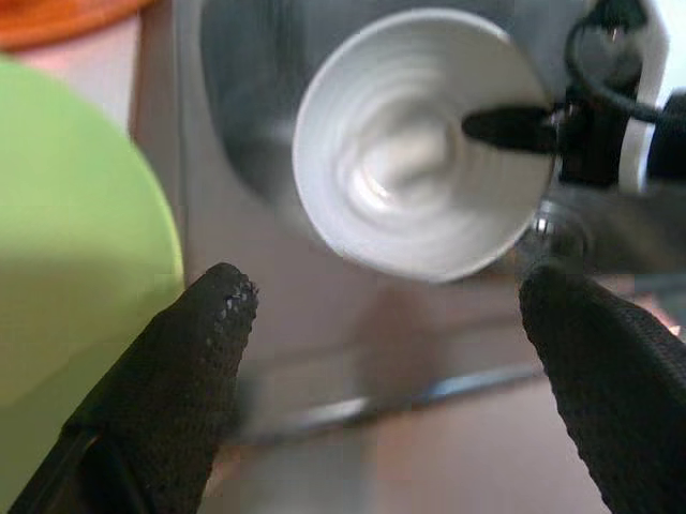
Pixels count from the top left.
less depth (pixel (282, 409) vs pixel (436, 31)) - pixel (282, 409)
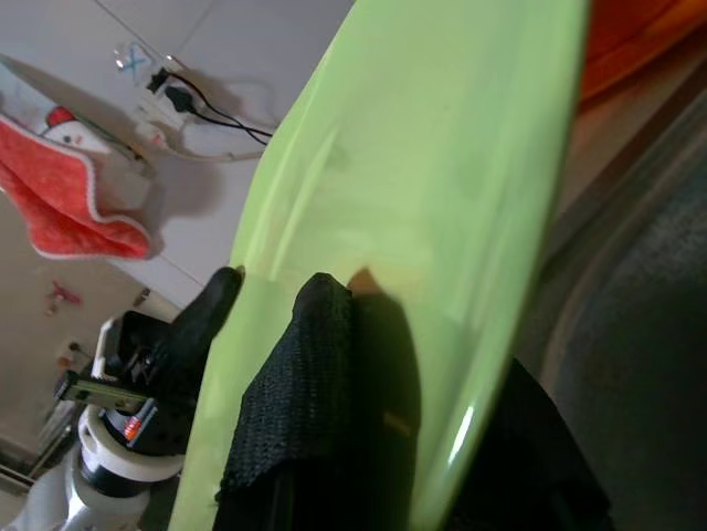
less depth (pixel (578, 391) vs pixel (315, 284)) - pixel (315, 284)
